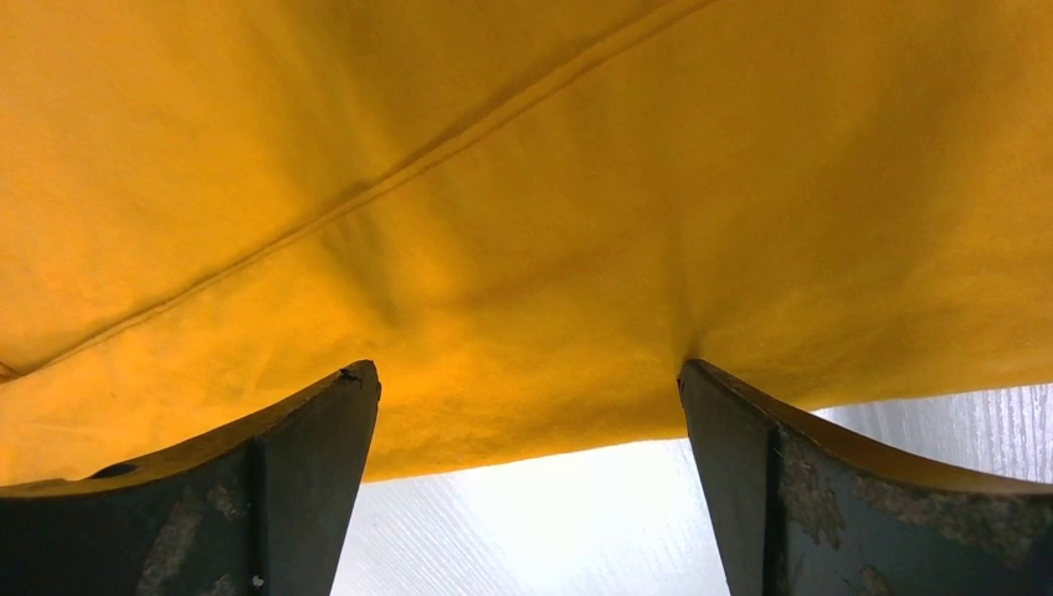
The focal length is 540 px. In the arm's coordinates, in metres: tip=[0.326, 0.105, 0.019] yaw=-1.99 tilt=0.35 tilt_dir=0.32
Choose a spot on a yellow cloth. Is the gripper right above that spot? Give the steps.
Yellow cloth: pixel (524, 198)
Where the gripper would land: (539, 340)
Gap right in the image ~ -0.003 m
Gap up in the image ~ 0.044 m
Image right, in the arm's axes = (cos(yaw), sin(yaw)) = (cos(-1.99), sin(-1.99)) = (-0.407, -0.913)
Image up, in the arm's axes = (-sin(yaw), cos(yaw)) = (0.913, -0.407)
Move = gap right * image right + gap up * image up = -0.003 * (-0.407, -0.913) + 0.044 * (0.913, -0.407) = (0.041, -0.015) m
Target = tip + move = (0.326, 0.105) + (0.041, -0.015) = (0.367, 0.090) m
Length of the move = sqrt(0.041**2 + (-0.015)**2) = 0.044 m
Lined up (within 0.02 m)? 0.044 >= 0.02, so no
